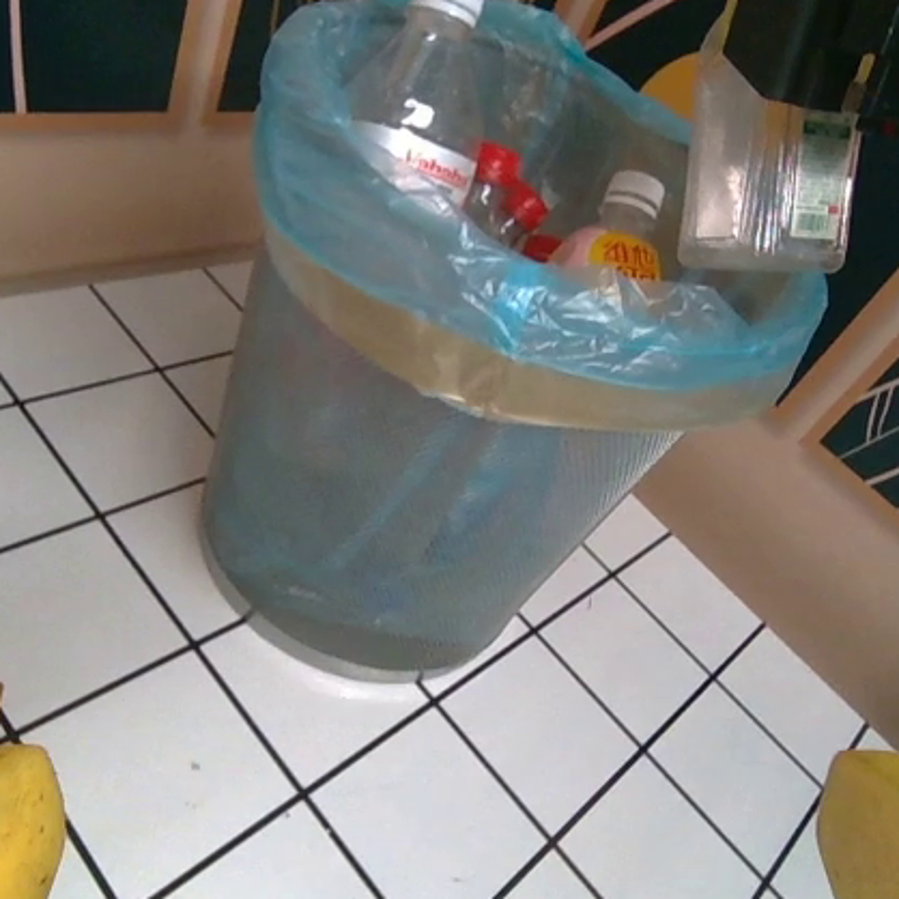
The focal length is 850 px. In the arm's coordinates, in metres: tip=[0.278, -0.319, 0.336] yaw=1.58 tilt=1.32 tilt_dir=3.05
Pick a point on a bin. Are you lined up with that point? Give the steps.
Bin: pixel (433, 454)
Where the gripper would land, going straight down: below the image
Offset right in the image ≈ 0.054 m
Offset up in the image ≈ 0.227 m
Image right, in the arm's axes = (cos(yaw), sin(yaw)) = (cos(1.58), sin(1.58)) = (-0.009, 1.000)
Image up, in the arm's axes = (-sin(yaw), cos(yaw)) = (-1.000, -0.009)
Move = offset right · image right + offset up · image up = 0.054 · (-0.009, 1.000) + 0.227 · (-1.000, -0.009) = (-0.227, 0.052) m
New position = tip + move = (0.278, -0.319) + (-0.227, 0.052) = (0.051, -0.267) m
Length of the move = √((-0.227)² + 0.052²) = 0.233 m
Lined up (within 0.02 m)? 0.233 ≥ 0.02, so no
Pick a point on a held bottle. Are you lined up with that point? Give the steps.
Held bottle: pixel (771, 162)
Where the gripper would land, going straight down: below the image
Offset right in the image ≈ 0.133 m
Offset up in the image ≈ 0.277 m
Image right, in the arm's axes = (cos(yaw), sin(yaw)) = (cos(1.58), sin(1.58)) = (-0.009, 1.000)
Image up, in the arm's axes = (-sin(yaw), cos(yaw)) = (-1.000, -0.009)
Move = offset right · image right + offset up · image up = 0.133 · (-0.009, 1.000) + 0.277 · (-1.000, -0.009) = (-0.278, 0.131) m
New position = tip + move = (0.278, -0.319) + (-0.278, 0.131) = (0.000, -0.188) m
Length of the move = √((-0.278)² + 0.131²) = 0.307 m
Lined up (within 0.02 m)? 0.307 ≥ 0.02, so no
